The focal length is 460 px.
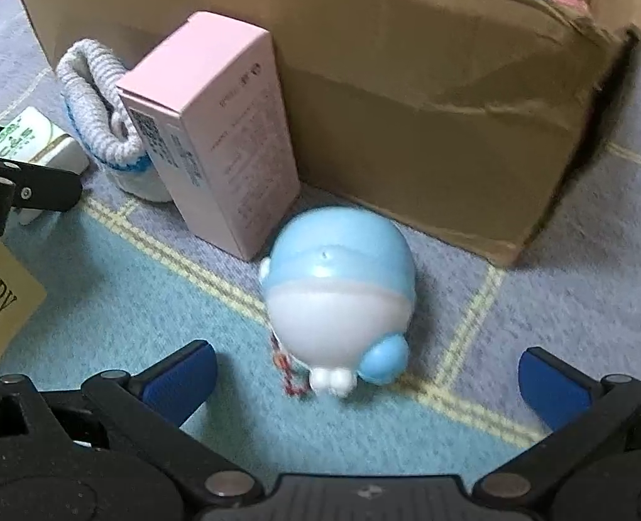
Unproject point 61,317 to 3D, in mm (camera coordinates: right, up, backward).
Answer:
(-107, -24, -170)

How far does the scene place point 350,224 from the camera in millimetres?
132

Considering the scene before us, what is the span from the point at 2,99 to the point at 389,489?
0.336 meters

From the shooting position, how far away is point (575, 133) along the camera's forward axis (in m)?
0.104

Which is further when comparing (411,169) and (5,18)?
(5,18)

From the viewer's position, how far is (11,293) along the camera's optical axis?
0.581 feet

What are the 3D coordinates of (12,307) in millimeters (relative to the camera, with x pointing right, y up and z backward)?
(-136, -22, -174)

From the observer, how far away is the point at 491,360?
0.492ft

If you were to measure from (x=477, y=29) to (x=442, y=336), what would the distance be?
0.101 m

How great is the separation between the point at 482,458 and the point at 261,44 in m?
0.143

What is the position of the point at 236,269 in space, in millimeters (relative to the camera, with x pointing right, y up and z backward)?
(-32, -4, -177)

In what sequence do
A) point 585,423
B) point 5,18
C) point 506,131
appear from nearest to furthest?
1. point 585,423
2. point 506,131
3. point 5,18

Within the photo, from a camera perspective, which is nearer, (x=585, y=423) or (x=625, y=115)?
(x=585, y=423)

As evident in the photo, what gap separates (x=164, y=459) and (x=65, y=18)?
0.705ft

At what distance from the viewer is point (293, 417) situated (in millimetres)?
146

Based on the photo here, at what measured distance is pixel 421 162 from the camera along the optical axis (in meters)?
0.142

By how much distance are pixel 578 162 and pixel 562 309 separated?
65mm

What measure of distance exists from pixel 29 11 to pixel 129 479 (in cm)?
26.8

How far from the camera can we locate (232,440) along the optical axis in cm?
14.3

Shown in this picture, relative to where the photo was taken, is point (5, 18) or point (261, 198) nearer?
point (261, 198)

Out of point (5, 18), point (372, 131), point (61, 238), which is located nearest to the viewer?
point (372, 131)

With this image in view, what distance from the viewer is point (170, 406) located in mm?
108

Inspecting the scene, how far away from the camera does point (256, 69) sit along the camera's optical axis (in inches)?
5.03
